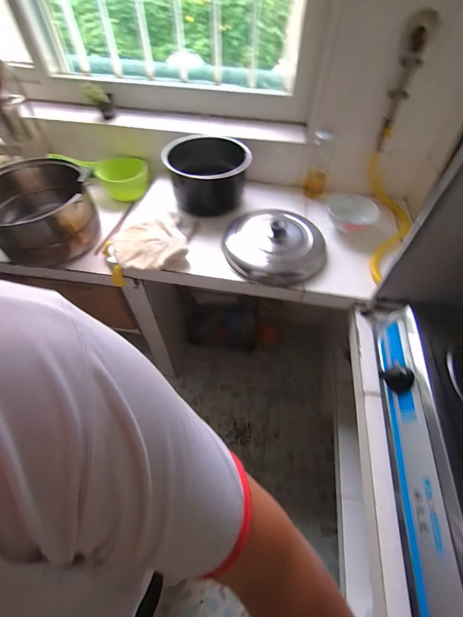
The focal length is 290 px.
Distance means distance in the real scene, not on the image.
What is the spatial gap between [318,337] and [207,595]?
1069 millimetres

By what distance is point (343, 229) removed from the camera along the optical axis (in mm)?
783

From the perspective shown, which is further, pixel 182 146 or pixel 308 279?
pixel 182 146

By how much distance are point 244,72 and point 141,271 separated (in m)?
1.158

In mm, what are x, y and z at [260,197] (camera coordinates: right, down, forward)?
(99, -369, 950)

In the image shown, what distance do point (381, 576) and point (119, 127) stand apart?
4.070 feet

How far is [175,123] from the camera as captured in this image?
2.979 ft

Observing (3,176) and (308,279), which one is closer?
(308,279)

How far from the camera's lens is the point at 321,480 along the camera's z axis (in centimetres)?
114.1

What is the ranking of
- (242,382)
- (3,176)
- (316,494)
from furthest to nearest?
(242,382), (316,494), (3,176)

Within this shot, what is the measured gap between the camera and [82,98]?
3.107ft

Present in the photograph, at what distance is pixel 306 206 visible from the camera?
91.2cm

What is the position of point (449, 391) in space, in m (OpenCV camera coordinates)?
(0.430, 0.162, 0.569)

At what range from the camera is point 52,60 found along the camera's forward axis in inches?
35.59

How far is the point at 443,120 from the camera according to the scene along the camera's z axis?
29.79 inches

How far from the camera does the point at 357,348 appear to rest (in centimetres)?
64.8

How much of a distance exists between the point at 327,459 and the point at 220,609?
59.8cm

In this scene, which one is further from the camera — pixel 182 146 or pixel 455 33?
pixel 182 146

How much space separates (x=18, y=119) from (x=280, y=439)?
4.958 ft

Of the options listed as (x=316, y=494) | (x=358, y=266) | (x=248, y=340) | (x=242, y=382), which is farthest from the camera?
(x=248, y=340)

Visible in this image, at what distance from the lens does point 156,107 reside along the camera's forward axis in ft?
3.148

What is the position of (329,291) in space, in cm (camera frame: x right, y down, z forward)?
(23.6, -4.1, 68.8)

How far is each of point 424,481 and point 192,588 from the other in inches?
38.46
